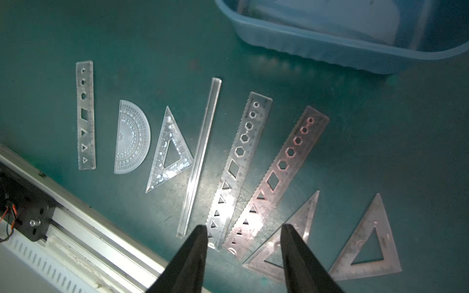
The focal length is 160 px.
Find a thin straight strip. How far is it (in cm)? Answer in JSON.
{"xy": [200, 157], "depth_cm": 23.8}
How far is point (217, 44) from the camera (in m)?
0.24
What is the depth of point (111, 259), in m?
0.26
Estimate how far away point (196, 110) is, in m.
0.24
